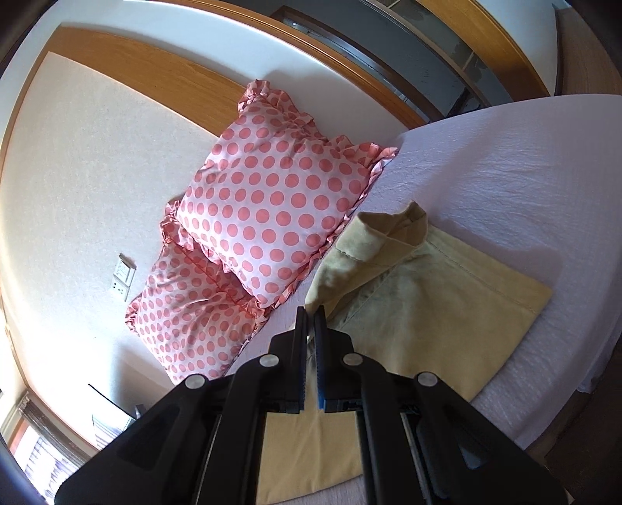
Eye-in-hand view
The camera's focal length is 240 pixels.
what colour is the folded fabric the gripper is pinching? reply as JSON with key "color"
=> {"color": "tan"}
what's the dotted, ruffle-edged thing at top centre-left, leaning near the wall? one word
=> pillow
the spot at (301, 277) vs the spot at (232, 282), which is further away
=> the spot at (232, 282)
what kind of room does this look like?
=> a bedroom
